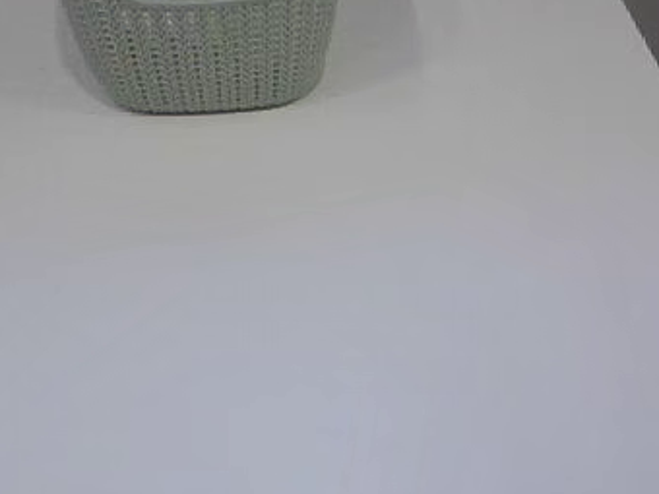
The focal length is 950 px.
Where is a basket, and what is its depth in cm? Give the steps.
Position in the image: (196, 0)
Endpoints: (64, 13), (336, 13)
Size in pixels = 336 - 64 = 272 px
Real size ≈ 13.8 cm
Distance from the camera = focal length · real size / size in pixels = 950 · 13.8 / 272 = 48.2 cm
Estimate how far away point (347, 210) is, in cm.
48.1
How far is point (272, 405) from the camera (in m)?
0.405
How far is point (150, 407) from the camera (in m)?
0.404
